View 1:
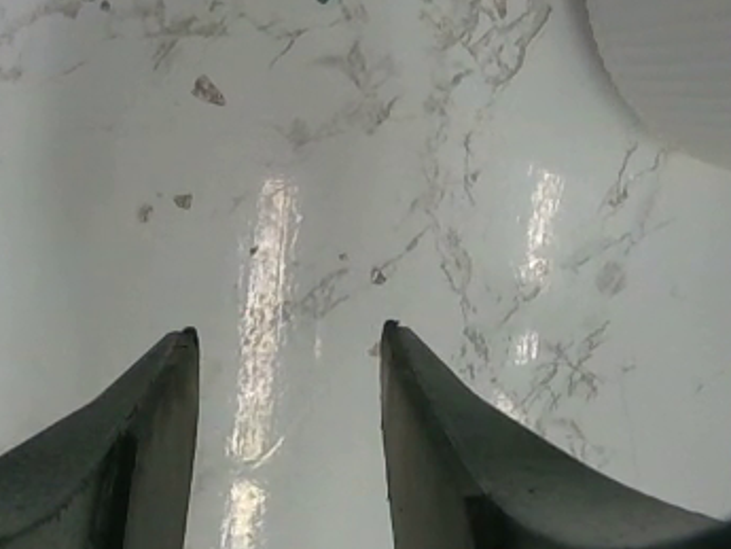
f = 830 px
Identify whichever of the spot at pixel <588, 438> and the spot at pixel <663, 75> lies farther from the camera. The spot at pixel <588, 438>
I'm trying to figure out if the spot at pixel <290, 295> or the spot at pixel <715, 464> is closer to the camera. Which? The spot at pixel <290, 295>
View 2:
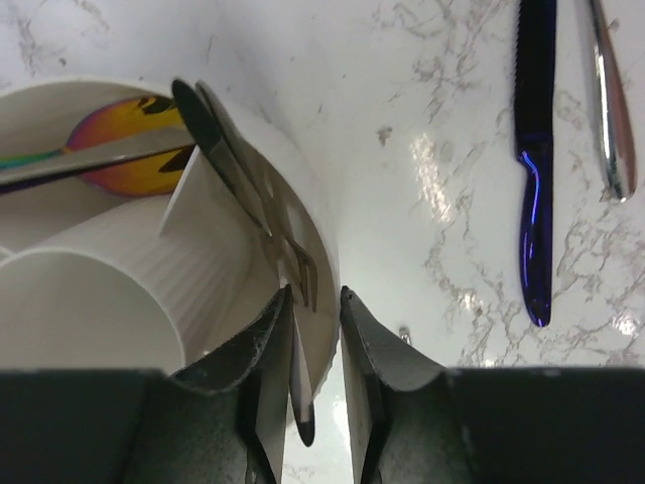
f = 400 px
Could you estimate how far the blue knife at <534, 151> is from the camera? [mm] 203 mm
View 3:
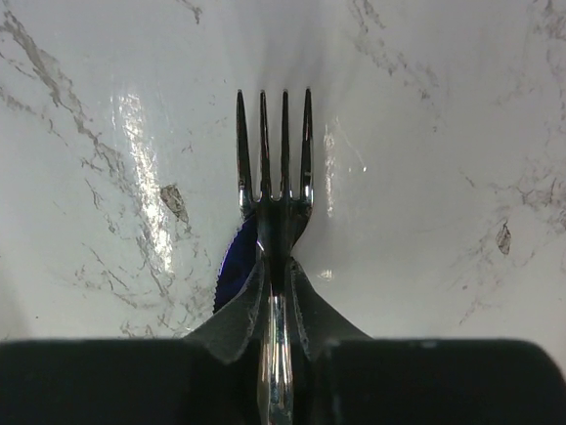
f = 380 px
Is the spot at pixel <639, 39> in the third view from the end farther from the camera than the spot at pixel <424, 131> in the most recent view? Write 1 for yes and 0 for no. 1
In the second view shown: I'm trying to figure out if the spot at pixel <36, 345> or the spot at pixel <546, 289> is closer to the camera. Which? The spot at pixel <36, 345>
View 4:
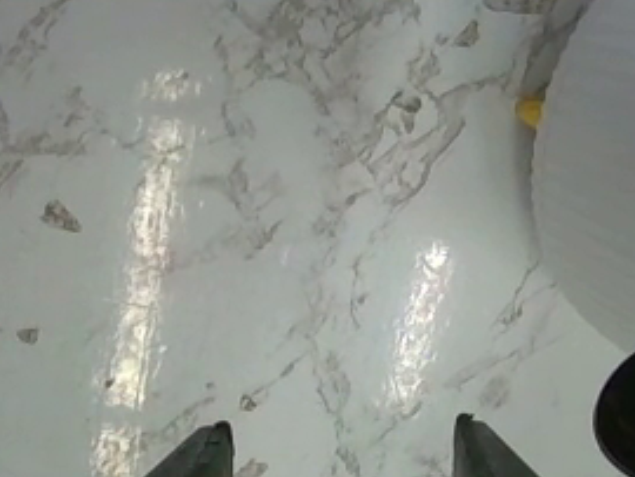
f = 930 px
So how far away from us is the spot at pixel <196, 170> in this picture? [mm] 253 mm
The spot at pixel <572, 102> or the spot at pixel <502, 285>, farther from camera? The spot at pixel <502, 285>
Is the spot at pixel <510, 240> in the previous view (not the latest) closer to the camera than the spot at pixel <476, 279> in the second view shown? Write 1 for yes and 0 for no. 1
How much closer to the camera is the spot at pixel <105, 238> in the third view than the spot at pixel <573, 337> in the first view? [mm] 173 mm
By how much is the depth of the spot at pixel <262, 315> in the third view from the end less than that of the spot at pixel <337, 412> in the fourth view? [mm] 183 mm
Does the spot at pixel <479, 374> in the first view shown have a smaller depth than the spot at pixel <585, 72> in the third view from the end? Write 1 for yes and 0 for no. 0
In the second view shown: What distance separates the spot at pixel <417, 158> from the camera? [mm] 209 mm
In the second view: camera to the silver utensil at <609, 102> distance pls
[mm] 197 mm
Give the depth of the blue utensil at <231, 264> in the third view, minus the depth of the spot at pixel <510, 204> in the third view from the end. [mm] -66 mm
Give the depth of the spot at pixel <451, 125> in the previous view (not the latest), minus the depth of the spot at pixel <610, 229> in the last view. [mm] -115 mm
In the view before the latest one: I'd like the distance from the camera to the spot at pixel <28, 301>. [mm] 155 mm
